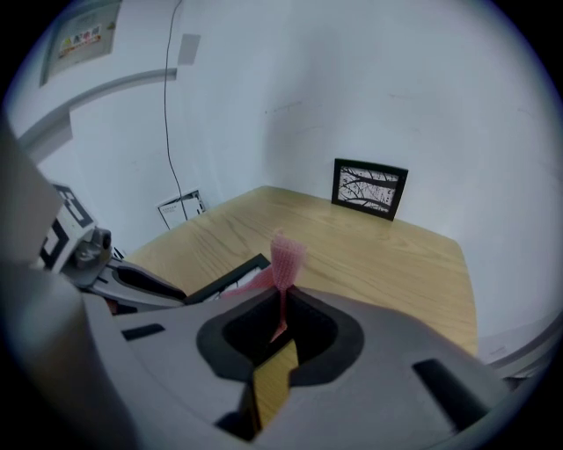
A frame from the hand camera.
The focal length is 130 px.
Which is closer to the camera if you compare the surface at x=195, y=190 and the surface at x=216, y=246? the surface at x=216, y=246
how far away is the pink cloth at pixel x=288, y=254 from the camera in this shot around 10.3 centimetres
the camera and the surface at x=209, y=124 less than 30 centimetres apart? no
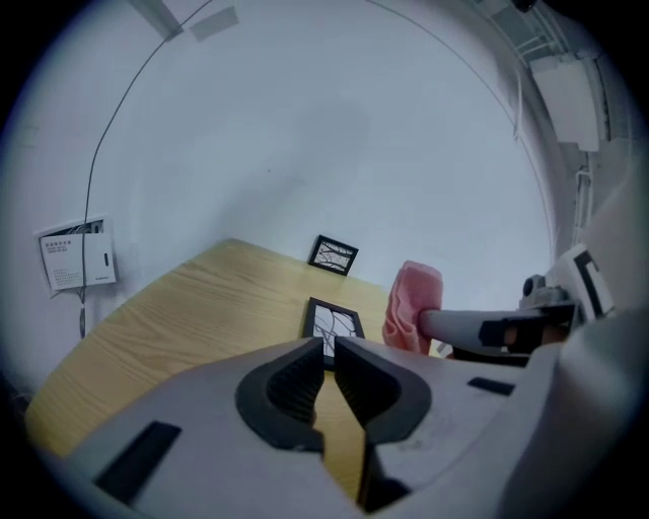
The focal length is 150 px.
Which is closer to the camera if you compare the cloth at pixel x=414, y=303 and the surface at x=201, y=164? the cloth at pixel x=414, y=303
how far away is the surface at x=211, y=178 from the camera in this shot around 39.2 centimetres
the camera and the surface at x=447, y=212 less than 31 centimetres apart? no
